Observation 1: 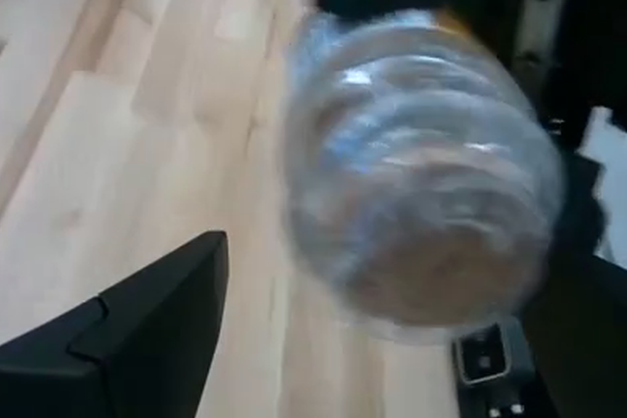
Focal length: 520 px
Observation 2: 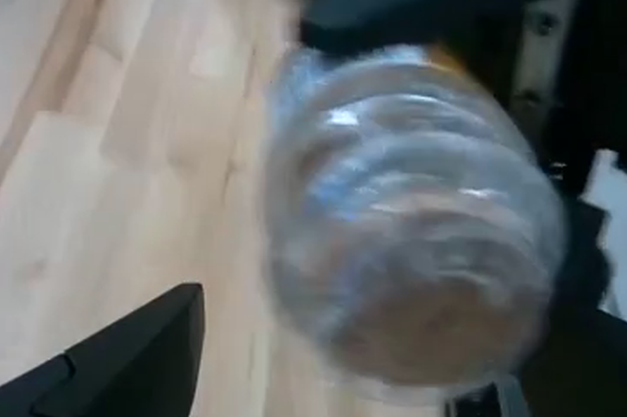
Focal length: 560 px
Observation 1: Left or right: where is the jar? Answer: right
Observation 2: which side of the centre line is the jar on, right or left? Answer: right
